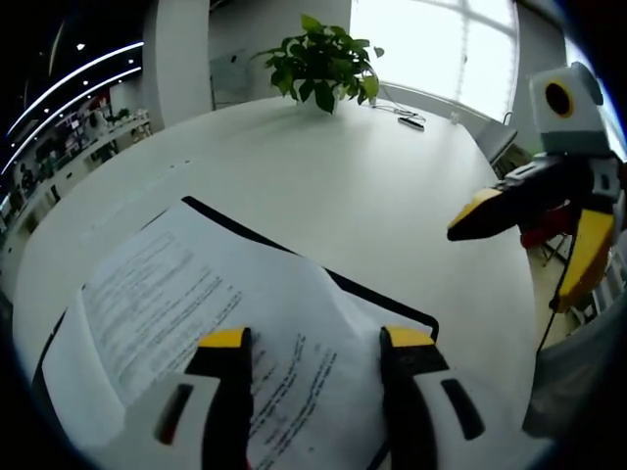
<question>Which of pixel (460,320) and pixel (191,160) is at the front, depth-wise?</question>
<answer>pixel (460,320)</answer>
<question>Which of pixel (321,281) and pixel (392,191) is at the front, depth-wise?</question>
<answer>pixel (321,281)</answer>
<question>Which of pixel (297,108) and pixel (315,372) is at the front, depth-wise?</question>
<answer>pixel (315,372)</answer>
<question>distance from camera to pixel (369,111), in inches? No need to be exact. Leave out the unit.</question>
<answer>30</answer>
